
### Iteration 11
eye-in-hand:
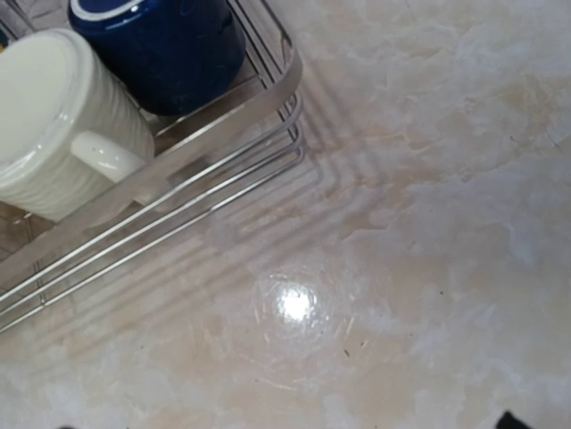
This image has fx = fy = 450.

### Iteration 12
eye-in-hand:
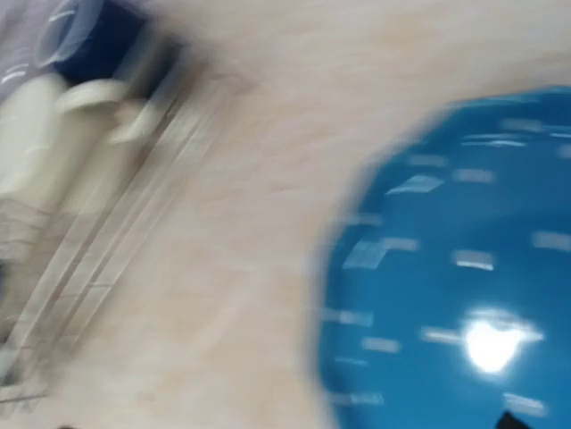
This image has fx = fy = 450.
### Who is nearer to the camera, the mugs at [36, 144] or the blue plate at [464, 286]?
The blue plate

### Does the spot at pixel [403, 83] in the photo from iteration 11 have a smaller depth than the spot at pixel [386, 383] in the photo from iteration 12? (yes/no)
No

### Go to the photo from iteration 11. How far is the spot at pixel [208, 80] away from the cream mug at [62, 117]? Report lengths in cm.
9.6 centimeters

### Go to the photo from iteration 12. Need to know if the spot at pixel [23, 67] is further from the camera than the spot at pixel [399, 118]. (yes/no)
Yes

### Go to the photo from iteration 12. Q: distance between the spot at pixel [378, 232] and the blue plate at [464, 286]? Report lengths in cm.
4.9 centimeters

